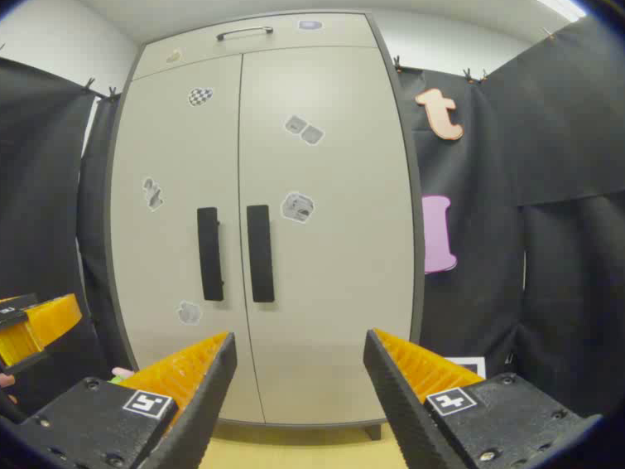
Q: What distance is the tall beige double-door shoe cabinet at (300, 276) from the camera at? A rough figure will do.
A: 0.38 m
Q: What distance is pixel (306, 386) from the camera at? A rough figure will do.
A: 0.39 m
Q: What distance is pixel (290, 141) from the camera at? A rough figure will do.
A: 0.37 m
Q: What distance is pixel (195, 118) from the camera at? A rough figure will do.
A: 0.37 m
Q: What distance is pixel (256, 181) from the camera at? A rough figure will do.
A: 0.37 m
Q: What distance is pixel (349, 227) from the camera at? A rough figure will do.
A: 0.37 m
